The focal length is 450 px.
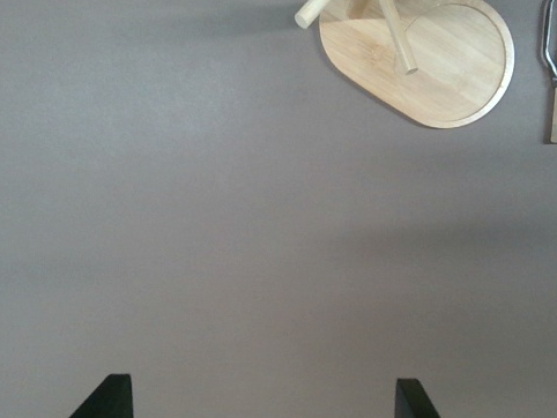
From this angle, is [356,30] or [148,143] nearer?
[356,30]

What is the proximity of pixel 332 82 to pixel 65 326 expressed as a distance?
0.452 metres

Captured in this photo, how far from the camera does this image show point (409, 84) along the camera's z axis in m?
0.493

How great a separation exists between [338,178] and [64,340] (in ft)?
1.347

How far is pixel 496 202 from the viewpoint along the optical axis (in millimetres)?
518

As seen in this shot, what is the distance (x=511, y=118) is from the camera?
500 millimetres

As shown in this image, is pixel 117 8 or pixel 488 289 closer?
pixel 117 8

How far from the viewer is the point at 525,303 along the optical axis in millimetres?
539

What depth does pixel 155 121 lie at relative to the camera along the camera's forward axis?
524 millimetres

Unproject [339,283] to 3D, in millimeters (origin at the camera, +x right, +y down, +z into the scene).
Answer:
(75, 92, 548)

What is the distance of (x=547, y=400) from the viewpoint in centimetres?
56.1

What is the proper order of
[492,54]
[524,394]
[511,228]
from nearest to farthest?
[492,54] → [511,228] → [524,394]

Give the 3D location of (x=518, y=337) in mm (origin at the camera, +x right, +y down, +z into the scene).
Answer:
(304, 163, 548)

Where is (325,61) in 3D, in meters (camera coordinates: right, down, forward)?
(0.052, -0.162, 0.502)

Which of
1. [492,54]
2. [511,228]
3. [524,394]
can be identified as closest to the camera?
[492,54]

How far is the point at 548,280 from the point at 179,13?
1.744ft

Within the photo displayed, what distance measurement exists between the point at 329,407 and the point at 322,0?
0.503 metres

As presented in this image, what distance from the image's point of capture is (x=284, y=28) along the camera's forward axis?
0.498 metres

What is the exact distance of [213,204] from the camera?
0.538 metres

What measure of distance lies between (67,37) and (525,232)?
1.876ft

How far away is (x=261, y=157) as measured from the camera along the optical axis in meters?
0.524

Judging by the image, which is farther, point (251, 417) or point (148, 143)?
point (251, 417)

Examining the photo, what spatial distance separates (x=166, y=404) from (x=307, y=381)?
7.63 inches
